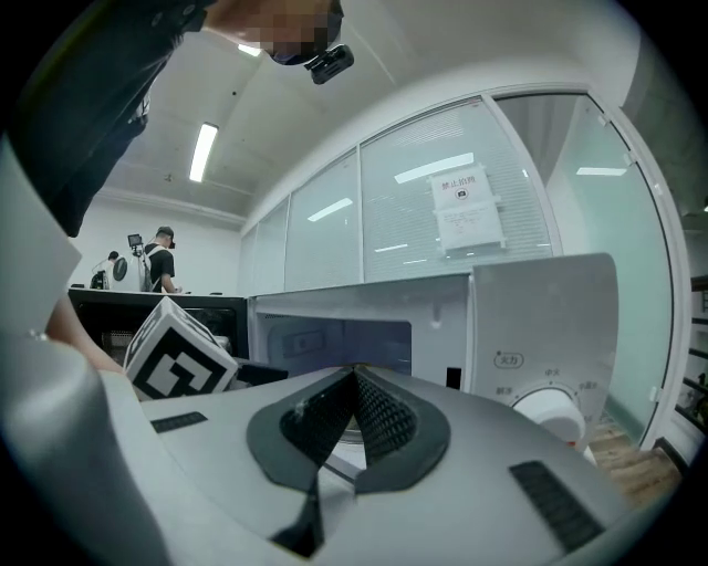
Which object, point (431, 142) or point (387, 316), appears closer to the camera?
point (387, 316)

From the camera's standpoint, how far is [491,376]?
0.197ft

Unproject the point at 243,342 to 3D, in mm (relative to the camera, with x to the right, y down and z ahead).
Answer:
(-204, 104, 265)

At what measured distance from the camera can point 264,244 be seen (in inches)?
89.30

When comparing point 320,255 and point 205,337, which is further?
point 320,255

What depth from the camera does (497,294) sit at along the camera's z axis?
61 mm

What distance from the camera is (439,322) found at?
10.4 cm

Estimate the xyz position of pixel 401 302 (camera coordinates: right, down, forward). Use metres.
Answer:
(0.033, 0.013, 0.120)

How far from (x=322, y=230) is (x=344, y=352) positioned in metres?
1.223

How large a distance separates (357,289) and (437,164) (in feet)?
3.715

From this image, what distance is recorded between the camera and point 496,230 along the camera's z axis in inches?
25.72

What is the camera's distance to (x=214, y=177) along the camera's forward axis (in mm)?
2478

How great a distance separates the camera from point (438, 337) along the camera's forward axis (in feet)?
0.343

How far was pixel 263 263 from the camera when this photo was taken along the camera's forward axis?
2232mm

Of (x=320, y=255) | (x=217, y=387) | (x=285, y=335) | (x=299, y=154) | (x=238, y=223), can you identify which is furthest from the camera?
(x=238, y=223)

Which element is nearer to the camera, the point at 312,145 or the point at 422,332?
the point at 422,332

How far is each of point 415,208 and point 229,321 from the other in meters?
1.034

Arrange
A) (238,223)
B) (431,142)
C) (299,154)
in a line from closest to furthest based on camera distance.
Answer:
(431,142), (299,154), (238,223)

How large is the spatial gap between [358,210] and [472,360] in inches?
50.33

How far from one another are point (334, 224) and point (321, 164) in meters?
0.861

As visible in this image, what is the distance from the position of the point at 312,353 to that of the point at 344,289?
1.080ft

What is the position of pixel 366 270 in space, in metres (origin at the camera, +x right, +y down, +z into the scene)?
(0.073, -0.100, 1.126)

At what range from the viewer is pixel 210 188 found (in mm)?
2546
